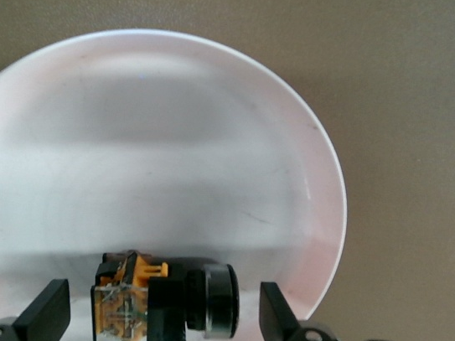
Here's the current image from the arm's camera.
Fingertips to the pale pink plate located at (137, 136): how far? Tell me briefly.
3.1 inches, roughly.
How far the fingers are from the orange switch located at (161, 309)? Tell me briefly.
0.8 inches in a straight line.
